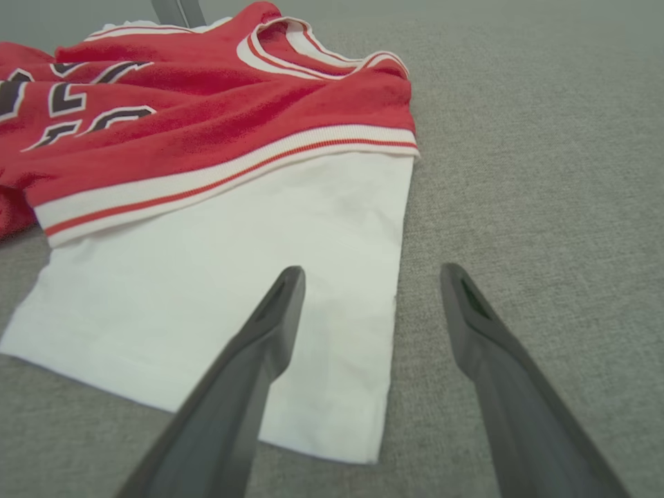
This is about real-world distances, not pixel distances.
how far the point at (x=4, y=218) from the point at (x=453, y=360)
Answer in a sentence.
The point at (x=4, y=218) and the point at (x=453, y=360) are 19.1 cm apart.
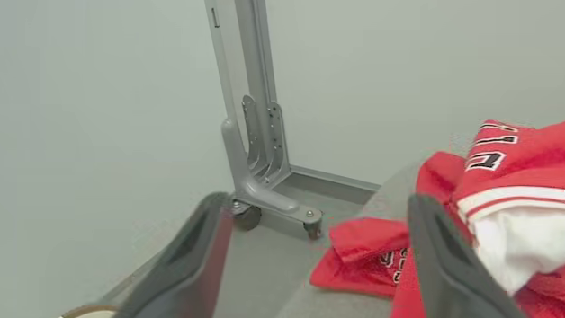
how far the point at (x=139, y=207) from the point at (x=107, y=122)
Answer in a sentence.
The point at (x=139, y=207) and the point at (x=107, y=122) are 16.2 cm apart.
